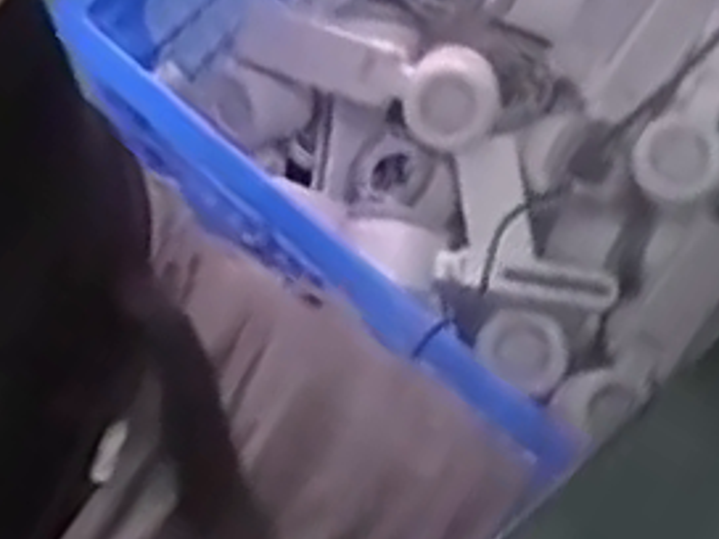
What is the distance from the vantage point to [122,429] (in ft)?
1.668

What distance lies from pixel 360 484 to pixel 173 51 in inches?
16.55

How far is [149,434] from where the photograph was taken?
0.501 metres

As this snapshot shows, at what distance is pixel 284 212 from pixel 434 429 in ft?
0.727

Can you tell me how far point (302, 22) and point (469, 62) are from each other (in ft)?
0.336

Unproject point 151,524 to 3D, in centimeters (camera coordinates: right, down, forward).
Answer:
(-6.9, 8.5, 49.5)

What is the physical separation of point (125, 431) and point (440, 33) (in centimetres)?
45.3

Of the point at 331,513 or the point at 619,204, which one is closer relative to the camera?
the point at 331,513

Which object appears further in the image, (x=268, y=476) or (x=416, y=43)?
(x=416, y=43)

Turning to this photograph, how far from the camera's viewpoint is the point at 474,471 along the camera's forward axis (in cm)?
55.1

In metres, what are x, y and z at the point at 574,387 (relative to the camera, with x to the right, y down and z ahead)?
(0.125, 0.068, 0.859)

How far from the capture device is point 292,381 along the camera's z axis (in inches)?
21.74

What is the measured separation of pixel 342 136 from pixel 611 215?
169mm

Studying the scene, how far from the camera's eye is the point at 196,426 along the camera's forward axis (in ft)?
1.666

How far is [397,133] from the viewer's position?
87.9 centimetres

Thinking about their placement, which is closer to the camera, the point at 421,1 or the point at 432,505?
the point at 432,505

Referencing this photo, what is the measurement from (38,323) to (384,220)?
0.409 meters

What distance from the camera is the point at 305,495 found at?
21.45 inches

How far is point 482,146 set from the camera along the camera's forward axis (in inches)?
34.99

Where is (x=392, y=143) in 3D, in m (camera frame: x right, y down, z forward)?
(0.020, -0.075, 0.883)

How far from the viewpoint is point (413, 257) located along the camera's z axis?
849mm
